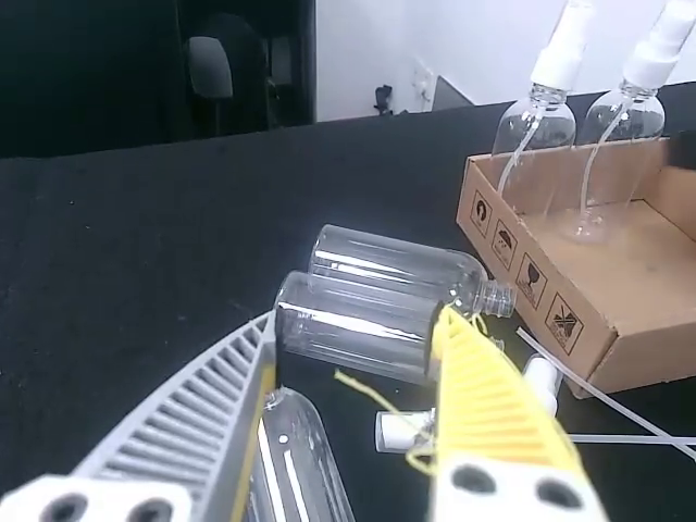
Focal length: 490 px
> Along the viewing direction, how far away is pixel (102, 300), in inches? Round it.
Approximately 13 inches
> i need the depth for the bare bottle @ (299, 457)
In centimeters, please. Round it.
Approximately 23 centimeters
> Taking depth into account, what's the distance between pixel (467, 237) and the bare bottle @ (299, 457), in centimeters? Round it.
Approximately 22 centimeters
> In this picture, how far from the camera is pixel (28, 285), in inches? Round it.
Approximately 13 inches
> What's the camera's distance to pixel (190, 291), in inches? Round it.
Approximately 13 inches
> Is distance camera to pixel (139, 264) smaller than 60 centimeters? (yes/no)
Yes
